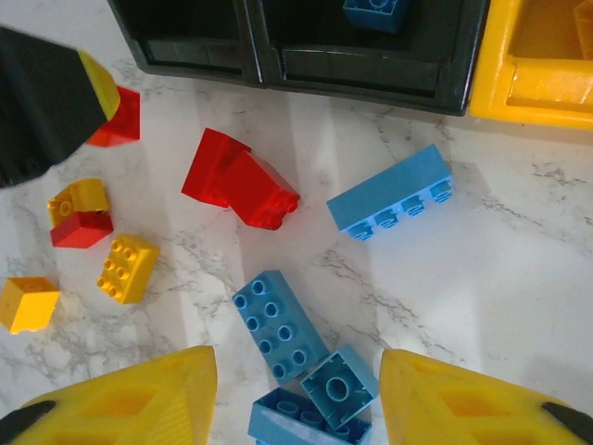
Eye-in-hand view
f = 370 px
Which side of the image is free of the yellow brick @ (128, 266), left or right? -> Right.
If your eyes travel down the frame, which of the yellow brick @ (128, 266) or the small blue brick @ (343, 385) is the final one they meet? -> The small blue brick.
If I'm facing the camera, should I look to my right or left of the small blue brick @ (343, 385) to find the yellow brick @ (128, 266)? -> Right.
